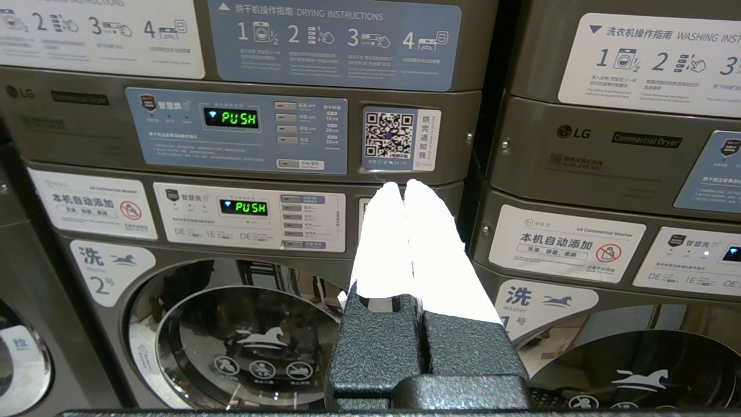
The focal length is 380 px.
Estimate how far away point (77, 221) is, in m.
0.589
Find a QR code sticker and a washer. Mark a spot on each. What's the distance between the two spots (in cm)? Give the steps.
QR code sticker: at (389, 126), depth: about 48.7 cm
Washer: at (58, 371), depth: about 80.8 cm
Gap across the image: about 83.5 cm
Depth gap = 80.8 - 48.7 = 32.1 cm
Straight-line distance = sqrt(gap across the image^2 + depth gap^2) = sqrt(83.5^2 + 32.1^2) = 89.5 cm
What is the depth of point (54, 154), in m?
0.531
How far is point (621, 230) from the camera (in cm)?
51.5
